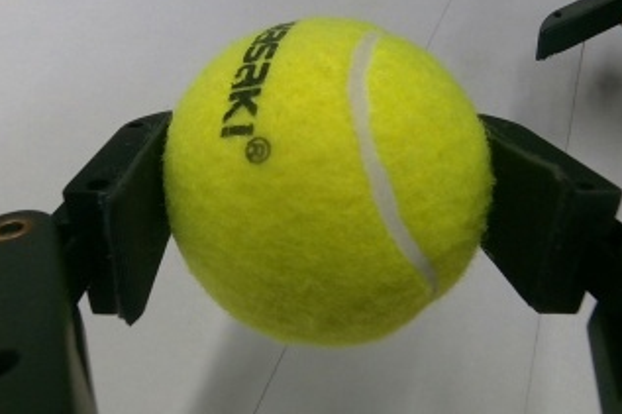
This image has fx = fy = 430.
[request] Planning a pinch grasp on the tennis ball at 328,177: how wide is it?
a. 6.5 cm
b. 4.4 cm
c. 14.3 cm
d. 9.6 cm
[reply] a
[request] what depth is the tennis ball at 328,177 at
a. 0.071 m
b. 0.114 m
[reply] a
